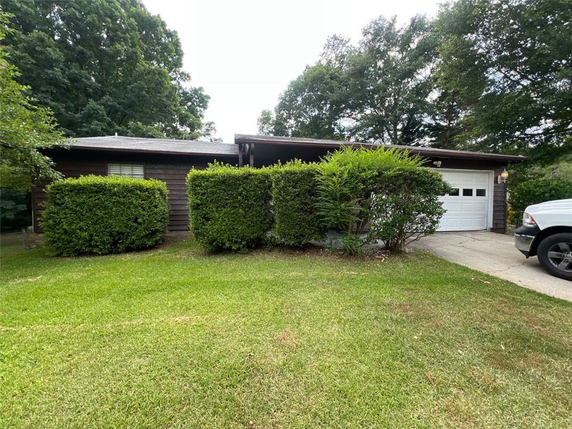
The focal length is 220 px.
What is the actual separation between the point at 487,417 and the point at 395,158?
3660 mm

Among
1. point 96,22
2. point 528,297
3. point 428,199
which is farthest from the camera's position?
point 96,22

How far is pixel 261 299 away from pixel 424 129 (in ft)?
62.4

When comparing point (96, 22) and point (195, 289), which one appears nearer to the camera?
point (195, 289)

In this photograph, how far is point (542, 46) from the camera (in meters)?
7.84

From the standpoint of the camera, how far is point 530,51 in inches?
328

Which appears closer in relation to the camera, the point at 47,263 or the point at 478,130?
the point at 47,263

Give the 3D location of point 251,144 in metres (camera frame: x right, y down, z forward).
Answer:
(-0.92, -1.86, 5.89)

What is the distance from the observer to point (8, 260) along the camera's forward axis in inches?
177

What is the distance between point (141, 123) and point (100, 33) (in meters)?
5.68

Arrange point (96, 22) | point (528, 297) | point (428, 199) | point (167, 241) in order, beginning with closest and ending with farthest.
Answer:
point (528, 297), point (428, 199), point (167, 241), point (96, 22)

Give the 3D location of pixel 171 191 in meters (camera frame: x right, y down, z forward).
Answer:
(-3.59, -0.71, 6.87)

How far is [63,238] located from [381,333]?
591cm

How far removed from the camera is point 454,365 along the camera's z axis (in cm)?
152

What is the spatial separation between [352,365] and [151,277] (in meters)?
2.98

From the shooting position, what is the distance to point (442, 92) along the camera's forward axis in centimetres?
1552

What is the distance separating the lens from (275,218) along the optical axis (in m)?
4.43

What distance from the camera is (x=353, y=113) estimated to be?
17.8m

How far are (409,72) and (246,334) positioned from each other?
19483mm

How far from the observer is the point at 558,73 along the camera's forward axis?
7.42 m

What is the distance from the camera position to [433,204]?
13.4 feet

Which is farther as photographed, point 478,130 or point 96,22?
point 96,22

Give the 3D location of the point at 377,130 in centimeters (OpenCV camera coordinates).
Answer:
(693, -638, 1669)
